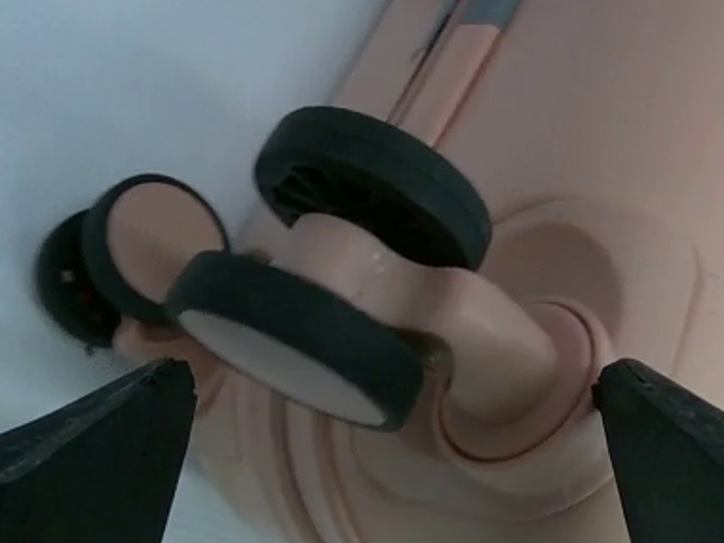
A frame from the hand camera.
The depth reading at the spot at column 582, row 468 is 155 mm.
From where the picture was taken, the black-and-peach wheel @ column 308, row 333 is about 137 mm away.
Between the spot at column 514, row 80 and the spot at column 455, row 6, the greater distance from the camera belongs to the spot at column 455, row 6.
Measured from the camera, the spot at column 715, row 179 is 185 mm away.
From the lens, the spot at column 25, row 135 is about 290 mm away.
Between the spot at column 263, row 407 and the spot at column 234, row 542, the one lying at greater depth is the spot at column 234, row 542.
